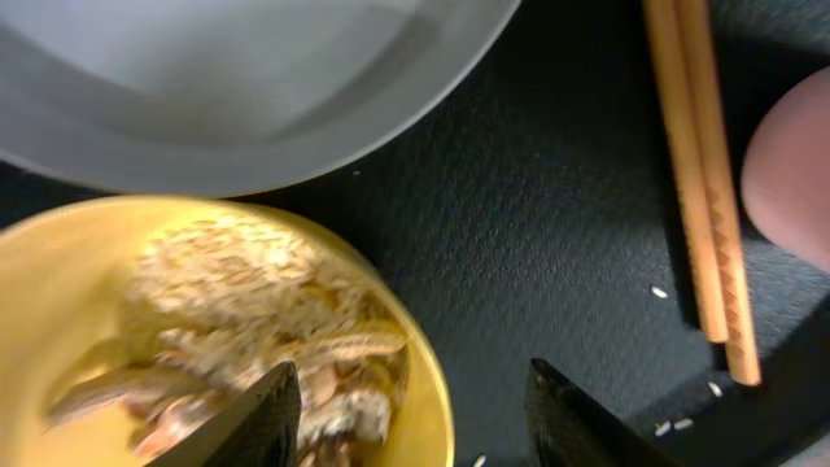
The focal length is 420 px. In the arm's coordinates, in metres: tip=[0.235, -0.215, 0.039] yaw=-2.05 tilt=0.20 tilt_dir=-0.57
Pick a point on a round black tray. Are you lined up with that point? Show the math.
Round black tray: pixel (545, 222)
Going straight down, the gripper lands at: (410, 336)
Offset right in the image ~ 0.042 m
Offset up in the image ~ 0.027 m
Image right, in the arm's axes = (cos(yaw), sin(yaw)) = (cos(-2.05), sin(-2.05)) = (-0.461, -0.887)
Image up, in the arm's axes = (-sin(yaw), cos(yaw)) = (0.887, -0.461)
Move = offset right * image right + offset up * image up = 0.042 * (-0.461, -0.887) + 0.027 * (0.887, -0.461) = (0.005, -0.050) m
New position = tip + move = (0.235, -0.215) + (0.005, -0.050) = (0.240, -0.265) m
Length of the move = sqrt(0.005**2 + (-0.050)**2) = 0.050 m
Lined up (within 0.02 m)? 0.050 >= 0.02, so no
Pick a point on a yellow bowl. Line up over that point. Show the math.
Yellow bowl: pixel (71, 292)
Going straight down, the gripper lands at: (410, 336)
Offset right in the image ~ -0.092 m
Offset up in the image ~ 0.013 m
Image right, in the arm's axes = (cos(yaw), sin(yaw)) = (cos(-2.05), sin(-2.05)) = (-0.461, -0.887)
Image up, in the arm's axes = (-sin(yaw), cos(yaw)) = (0.887, -0.461)
Move = offset right * image right + offset up * image up = -0.092 * (-0.461, -0.887) + 0.013 * (0.887, -0.461) = (0.054, 0.076) m
New position = tip + move = (0.235, -0.215) + (0.054, 0.076) = (0.289, -0.139) m
Length of the move = sqrt(0.054**2 + 0.076**2) = 0.093 m
Already lined up (within 0.02 m)? 0.093 >= 0.02, so no
